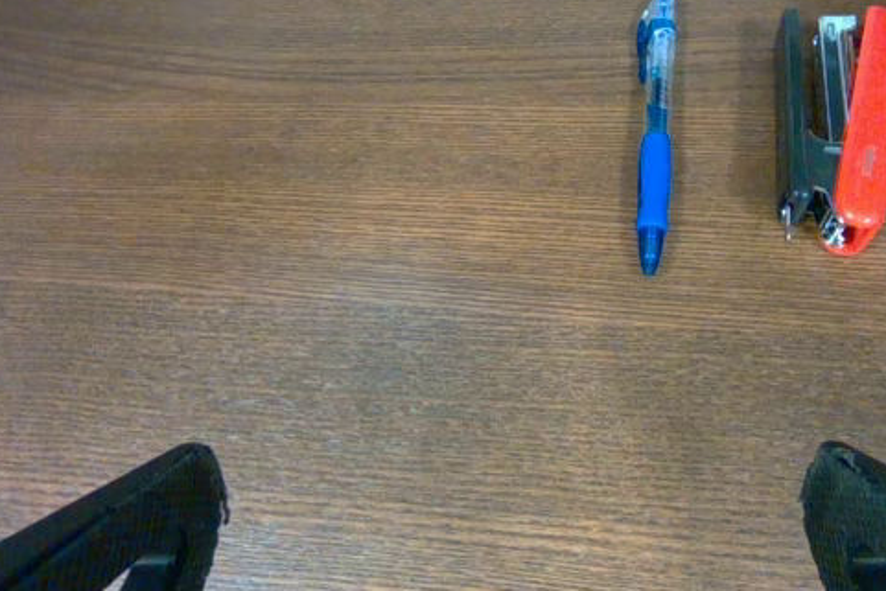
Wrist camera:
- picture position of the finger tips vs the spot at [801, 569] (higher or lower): higher
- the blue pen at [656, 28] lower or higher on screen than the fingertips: higher
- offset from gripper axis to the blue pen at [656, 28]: 5.7cm to the right; 5.0cm up
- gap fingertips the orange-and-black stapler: 16.9cm
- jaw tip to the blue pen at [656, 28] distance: 21.2cm
